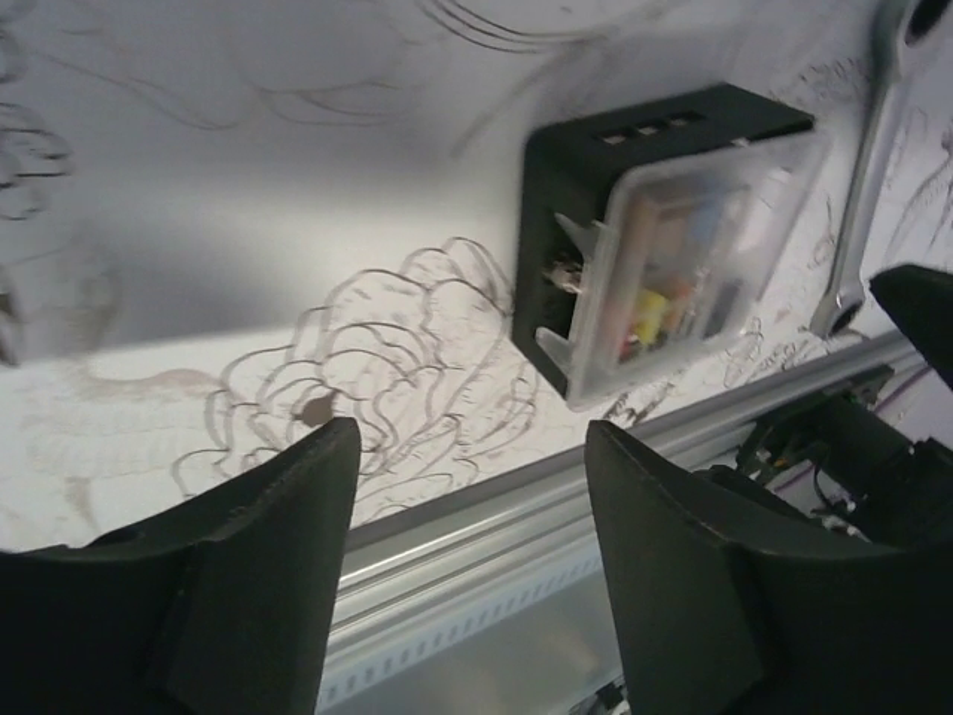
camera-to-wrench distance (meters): 0.218
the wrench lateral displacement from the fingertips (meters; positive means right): +0.170
